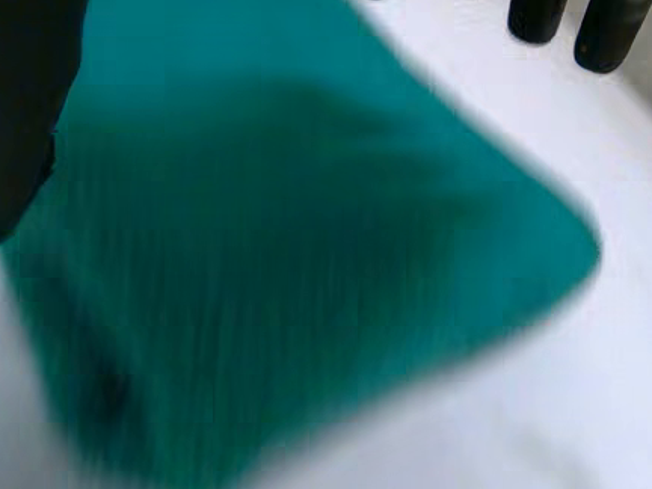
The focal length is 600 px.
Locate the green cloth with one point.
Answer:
[284, 281]

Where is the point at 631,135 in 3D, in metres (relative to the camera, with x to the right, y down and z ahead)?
(0.275, -0.098, 0.515)

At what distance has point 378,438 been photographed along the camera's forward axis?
0.17m

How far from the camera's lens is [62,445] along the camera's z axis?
0.13 m

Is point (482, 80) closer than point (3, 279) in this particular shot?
No

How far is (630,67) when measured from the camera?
0.62m

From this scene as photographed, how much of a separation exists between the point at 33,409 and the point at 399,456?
94 mm

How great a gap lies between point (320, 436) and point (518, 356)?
0.10 meters

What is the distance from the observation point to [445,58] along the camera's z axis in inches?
14.74

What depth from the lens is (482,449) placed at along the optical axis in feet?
0.62

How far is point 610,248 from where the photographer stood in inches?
13.05

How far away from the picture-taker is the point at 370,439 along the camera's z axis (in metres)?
0.17

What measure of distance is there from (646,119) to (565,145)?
0.863 ft

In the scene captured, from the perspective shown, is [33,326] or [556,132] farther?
[556,132]

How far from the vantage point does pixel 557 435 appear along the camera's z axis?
0.690 feet

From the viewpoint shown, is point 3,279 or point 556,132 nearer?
point 3,279

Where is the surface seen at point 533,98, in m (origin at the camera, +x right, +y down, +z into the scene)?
(0.150, -0.105, 0.418)

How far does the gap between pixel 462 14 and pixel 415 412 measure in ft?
1.20
